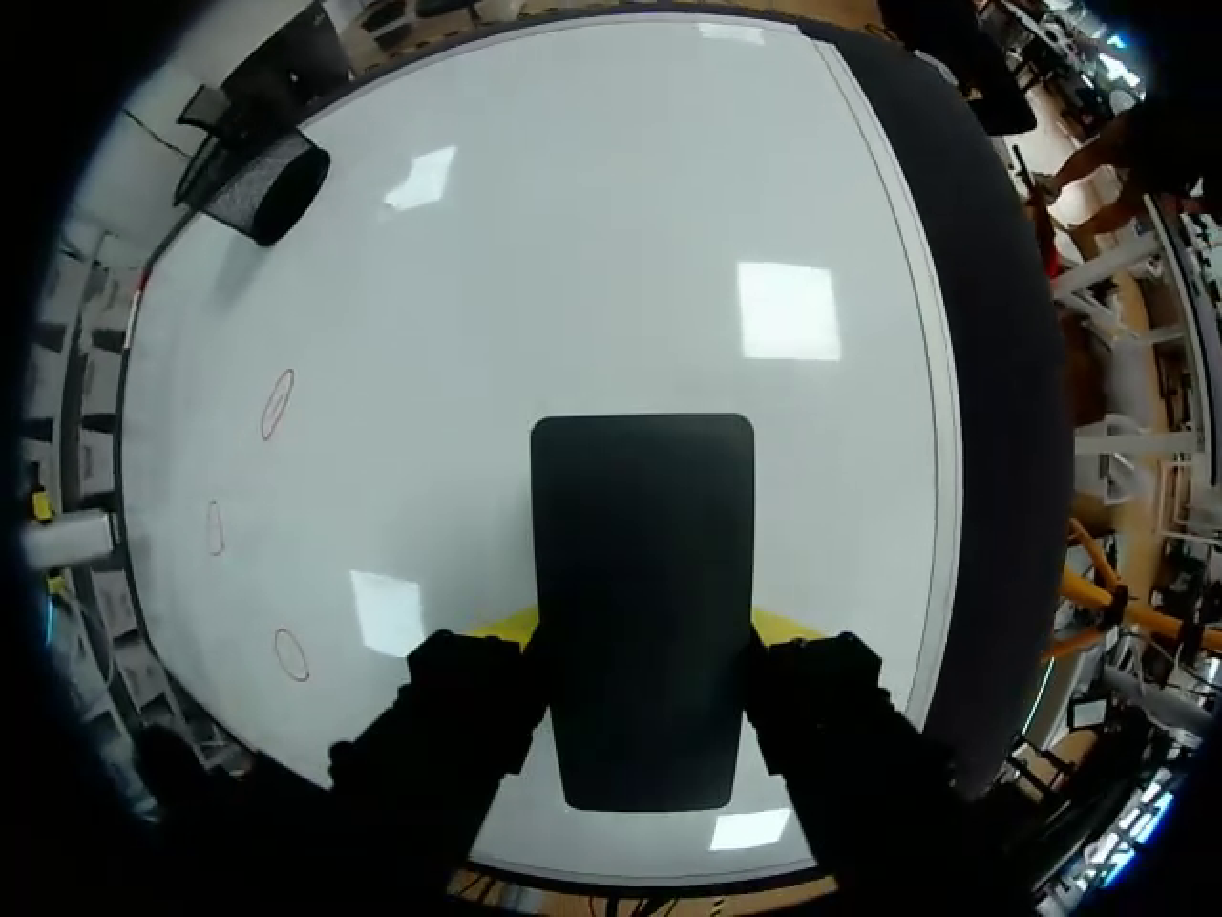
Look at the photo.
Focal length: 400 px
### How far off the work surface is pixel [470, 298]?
0.0 inches

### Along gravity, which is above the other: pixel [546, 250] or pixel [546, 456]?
Pixel [546, 456]

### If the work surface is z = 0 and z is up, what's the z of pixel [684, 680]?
2.5 inches

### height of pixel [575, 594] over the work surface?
2.5 inches

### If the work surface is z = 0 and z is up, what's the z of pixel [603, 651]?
2.5 inches

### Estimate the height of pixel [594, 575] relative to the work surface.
2.5 inches

